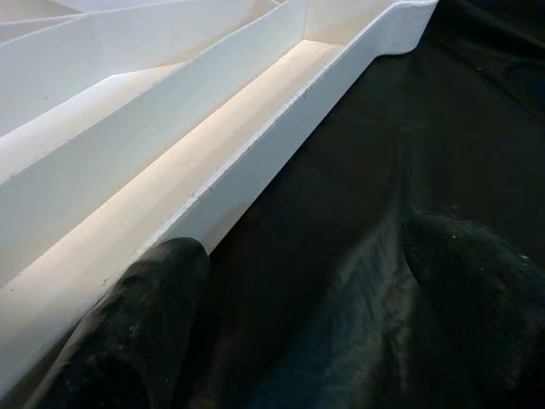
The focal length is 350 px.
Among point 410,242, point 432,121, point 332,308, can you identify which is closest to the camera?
point 410,242

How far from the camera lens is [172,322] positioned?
7.3 cm

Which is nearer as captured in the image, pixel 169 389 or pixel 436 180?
pixel 169 389

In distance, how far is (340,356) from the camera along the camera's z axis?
0.115m

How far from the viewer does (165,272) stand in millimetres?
77

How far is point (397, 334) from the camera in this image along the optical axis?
0.122 m

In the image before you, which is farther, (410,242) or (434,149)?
(434,149)

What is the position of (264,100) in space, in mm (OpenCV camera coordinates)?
(-5, -63, 216)

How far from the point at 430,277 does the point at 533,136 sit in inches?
6.76

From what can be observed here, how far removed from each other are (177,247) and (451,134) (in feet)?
0.594

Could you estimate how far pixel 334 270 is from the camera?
16.0cm

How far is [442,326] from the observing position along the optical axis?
8.1 centimetres

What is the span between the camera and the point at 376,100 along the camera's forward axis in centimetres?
23.2

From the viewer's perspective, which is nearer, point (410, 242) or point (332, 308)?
point (410, 242)

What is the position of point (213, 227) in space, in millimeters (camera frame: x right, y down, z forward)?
(-21, 10, 125)

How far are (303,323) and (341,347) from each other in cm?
1.5

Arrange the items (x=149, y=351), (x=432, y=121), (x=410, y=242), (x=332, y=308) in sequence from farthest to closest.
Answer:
(x=432, y=121), (x=332, y=308), (x=410, y=242), (x=149, y=351)

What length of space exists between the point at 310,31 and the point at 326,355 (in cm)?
25.7

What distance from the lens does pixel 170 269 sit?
7.9 centimetres

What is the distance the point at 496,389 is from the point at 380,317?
0.066 meters

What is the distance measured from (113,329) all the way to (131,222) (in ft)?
0.299

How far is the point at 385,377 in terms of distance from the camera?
113mm

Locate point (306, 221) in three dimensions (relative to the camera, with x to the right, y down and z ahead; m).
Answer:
(0.018, 0.011, 0.182)
